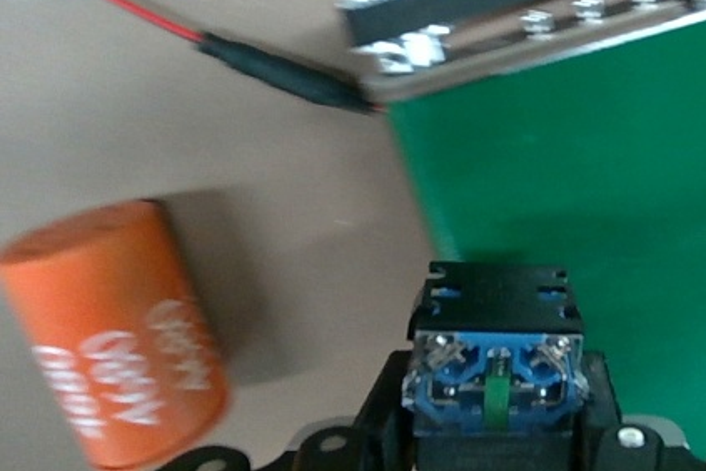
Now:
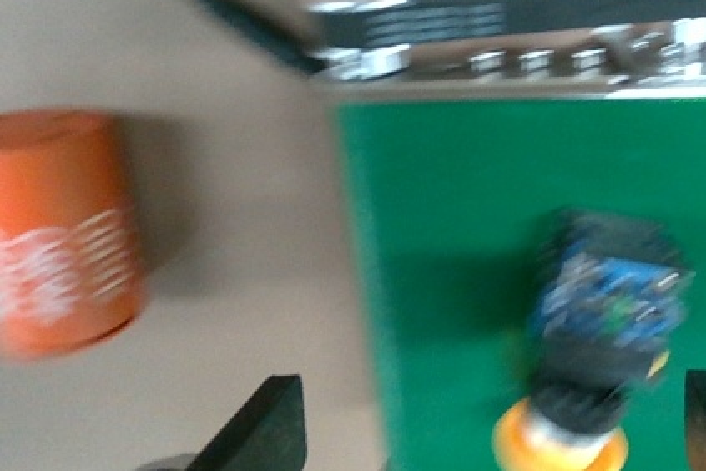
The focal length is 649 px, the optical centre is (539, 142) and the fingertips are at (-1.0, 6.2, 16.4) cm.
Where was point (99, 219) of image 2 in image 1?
[163, 313]
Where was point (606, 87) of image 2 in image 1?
[670, 15]
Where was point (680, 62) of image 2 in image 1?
out of view
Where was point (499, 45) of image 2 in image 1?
[544, 10]
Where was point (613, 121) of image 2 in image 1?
[685, 50]
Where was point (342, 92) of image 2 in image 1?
[392, 88]
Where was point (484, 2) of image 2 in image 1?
out of view
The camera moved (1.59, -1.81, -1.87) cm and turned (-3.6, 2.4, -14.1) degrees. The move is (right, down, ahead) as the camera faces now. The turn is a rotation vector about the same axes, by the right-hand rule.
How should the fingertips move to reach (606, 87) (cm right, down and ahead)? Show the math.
Match in image 1: (670, 15)
Lens distortion: small
Without the rotation = (670, 15) rotated by (3.6, -2.4, 14.1) degrees = (676, 7)
Parallax in y = 7 - 87 = -80 px
Pixels from centre = 7 - 142 = -135 px
Depth = (focal length * move down - pixels from centre * move ahead) / parallax = (649 * (-1.81) - (-135) * (-1.87)) / (-80) = (-1174.69 - 252.45) / (-80) = -1427.14 / (-80) = 17.8 cm
Right of the camera = (x - centre x) * depth / focal length = (606 - 539) * 17.8 / 649 = 1.8 cm
Down from the camera = (y - centre y) * depth / focal length = (87 - 142) * 17.8 / 649 = -1.5 cm
From the fingertips = (right, down, depth) - fingertips = (1.8, -1.5, 17.8) - (-1.0, 6.2, 16.4) = (2.8, -7.7, 1.4) cm
Is that point where the fingertips would close? no
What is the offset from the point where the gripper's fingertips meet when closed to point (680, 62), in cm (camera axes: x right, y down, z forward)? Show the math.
Match in image 1: out of view, so can't triangulate
Estimated depth: about 20.2 cm
Right of the camera = (x - centre x) * depth / focal length = (680 - 539) * 20.2 / 649 = 4.4 cm
Down from the camera = (y - centre y) * depth / focal length = (62 - 142) * 20.2 / 649 = -2.5 cm
From the fingertips = (right, down, depth) - fingertips = (4.4, -2.5, 20.2) - (-1.0, 6.2, 16.4) = (5.4, -8.7, 3.8) cm
Is that point where the fingertips would close? no
